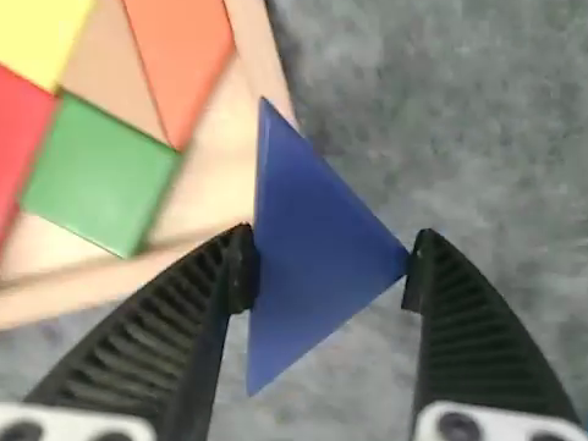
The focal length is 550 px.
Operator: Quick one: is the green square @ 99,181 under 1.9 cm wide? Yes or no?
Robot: No.
